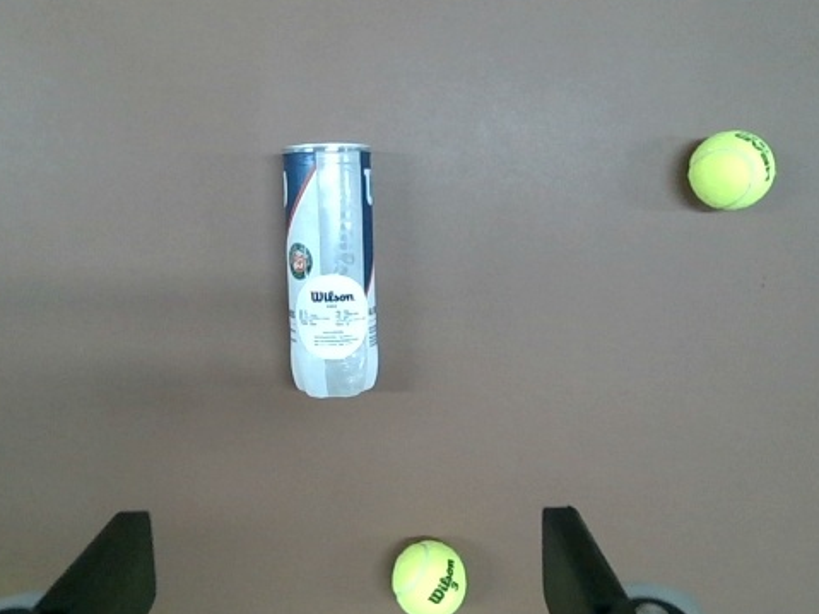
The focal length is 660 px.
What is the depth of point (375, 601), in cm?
64.2
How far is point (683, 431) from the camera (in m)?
0.622
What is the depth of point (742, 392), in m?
0.617
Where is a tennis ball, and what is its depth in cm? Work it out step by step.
Position in the image: (732, 168)
Opposite edges: (722, 132), (741, 207)
Size in pixels = √((741 − 722)² + (207 − 132)²) = 77 px
Physical size ≈ 6.4 cm
Distance from the camera = focal length × physical size ÷ size in pixels = 660 × 6.4 ÷ 77 = 54.9 cm
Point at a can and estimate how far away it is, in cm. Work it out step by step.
Position in the image: (325, 177)
Opposite edges: (326, 145), (336, 396)
Size in pixels = √((336 − 326)² + (396 − 145)²) = 251 px
Physical size ≈ 20.5 cm
Distance from the camera = focal length × physical size ÷ size in pixels = 660 × 20.5 ÷ 251 = 53.9 cm
